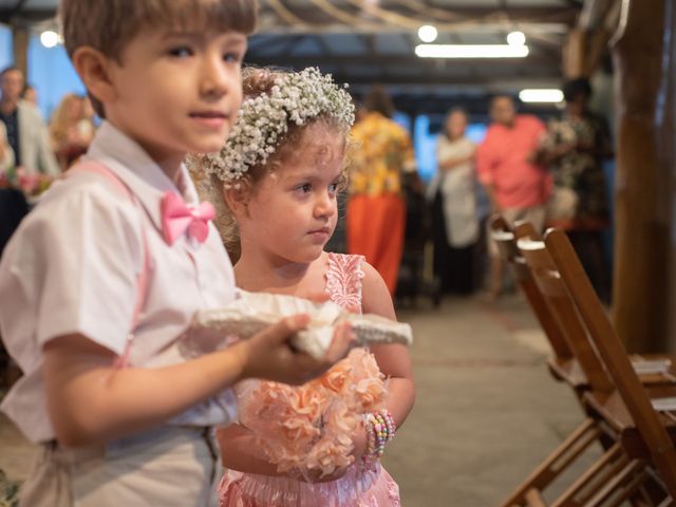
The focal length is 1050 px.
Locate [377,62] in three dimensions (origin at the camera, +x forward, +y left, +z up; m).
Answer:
(19.36, -0.73, 3.51)

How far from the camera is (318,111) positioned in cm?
200

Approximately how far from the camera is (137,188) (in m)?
1.23

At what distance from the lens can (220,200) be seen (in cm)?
216

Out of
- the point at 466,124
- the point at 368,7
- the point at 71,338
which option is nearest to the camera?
the point at 71,338

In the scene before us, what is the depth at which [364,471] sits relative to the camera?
203 centimetres

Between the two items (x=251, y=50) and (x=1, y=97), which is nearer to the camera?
(x=1, y=97)

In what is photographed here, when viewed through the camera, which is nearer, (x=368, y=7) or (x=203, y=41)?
(x=203, y=41)

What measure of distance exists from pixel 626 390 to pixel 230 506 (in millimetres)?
1013

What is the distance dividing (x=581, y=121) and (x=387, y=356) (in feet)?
27.2

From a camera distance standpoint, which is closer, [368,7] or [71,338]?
[71,338]

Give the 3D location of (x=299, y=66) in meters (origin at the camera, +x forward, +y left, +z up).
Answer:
(19.25, 0.71, 3.44)

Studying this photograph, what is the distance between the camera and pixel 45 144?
7.52 m

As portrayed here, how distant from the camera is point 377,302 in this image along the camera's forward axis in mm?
2121

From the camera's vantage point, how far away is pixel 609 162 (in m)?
12.2

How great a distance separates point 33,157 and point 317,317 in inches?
261

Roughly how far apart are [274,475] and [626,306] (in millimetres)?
3213

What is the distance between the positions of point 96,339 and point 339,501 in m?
1.00

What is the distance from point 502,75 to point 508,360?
15803mm

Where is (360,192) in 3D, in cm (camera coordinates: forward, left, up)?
(893, -19, 52)

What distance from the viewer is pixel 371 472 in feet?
6.72

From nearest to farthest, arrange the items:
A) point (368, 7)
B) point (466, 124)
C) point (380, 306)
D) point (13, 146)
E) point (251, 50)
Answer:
1. point (380, 306)
2. point (13, 146)
3. point (466, 124)
4. point (368, 7)
5. point (251, 50)

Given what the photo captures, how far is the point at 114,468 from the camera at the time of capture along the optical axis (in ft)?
3.98
